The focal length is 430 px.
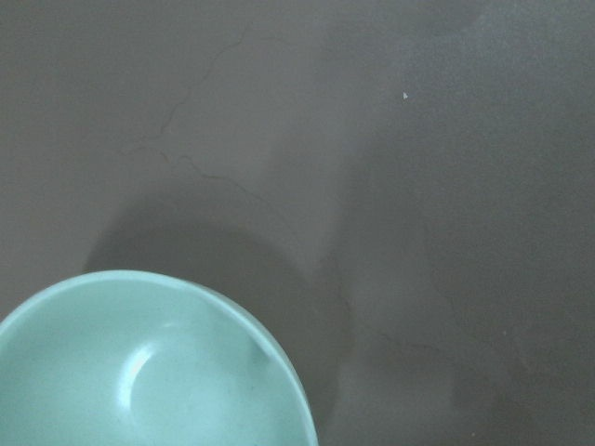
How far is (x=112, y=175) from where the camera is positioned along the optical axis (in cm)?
21.1

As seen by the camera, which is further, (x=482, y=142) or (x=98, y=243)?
(x=98, y=243)

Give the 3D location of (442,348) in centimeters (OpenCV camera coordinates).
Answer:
(6.3, 5.6, 18.8)

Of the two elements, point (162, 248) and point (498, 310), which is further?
point (162, 248)

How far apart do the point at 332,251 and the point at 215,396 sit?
83mm

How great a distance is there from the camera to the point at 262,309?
19.9cm

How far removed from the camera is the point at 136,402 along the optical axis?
19.2cm

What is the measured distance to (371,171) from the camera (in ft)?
0.64

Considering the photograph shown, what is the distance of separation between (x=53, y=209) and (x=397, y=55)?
18.3cm

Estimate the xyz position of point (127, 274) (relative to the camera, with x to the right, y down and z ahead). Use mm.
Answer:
(-56, 18, 142)

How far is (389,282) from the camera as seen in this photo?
19.2 cm

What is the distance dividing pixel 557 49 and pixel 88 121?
0.22 metres

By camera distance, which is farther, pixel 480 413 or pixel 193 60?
pixel 193 60

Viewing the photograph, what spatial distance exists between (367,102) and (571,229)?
103mm

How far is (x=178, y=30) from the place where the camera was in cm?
20.7

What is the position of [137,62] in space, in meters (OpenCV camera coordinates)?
(-0.079, -0.078, 0.210)

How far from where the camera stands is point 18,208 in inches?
8.60

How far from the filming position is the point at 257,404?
18.4cm

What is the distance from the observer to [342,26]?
196 millimetres

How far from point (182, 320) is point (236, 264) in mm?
35

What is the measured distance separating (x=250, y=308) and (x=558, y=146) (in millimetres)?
153
